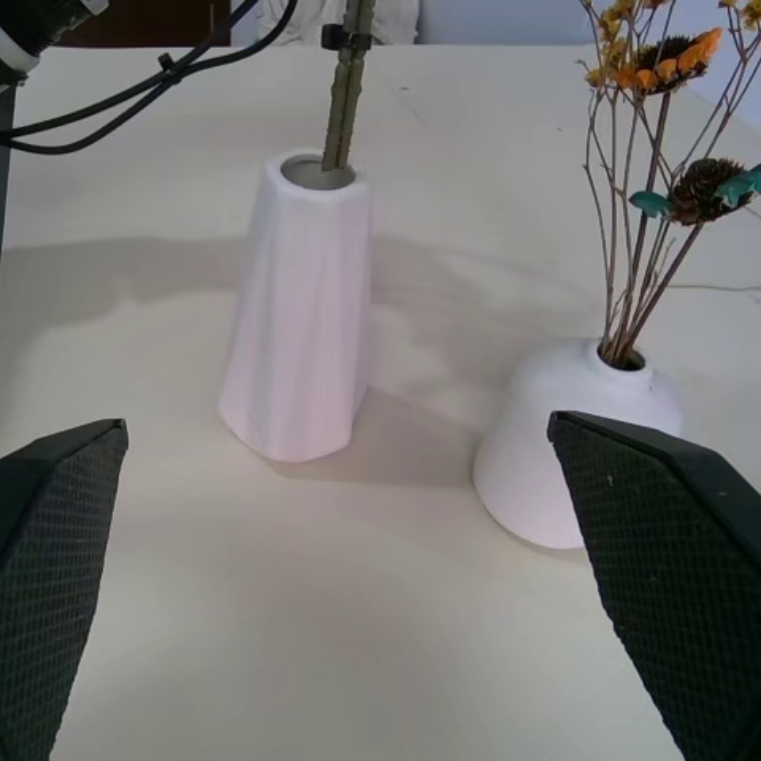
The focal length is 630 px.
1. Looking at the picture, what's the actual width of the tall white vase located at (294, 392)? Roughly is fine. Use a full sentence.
The estimated width of the tall white vase located at (294, 392) is 6 cm.
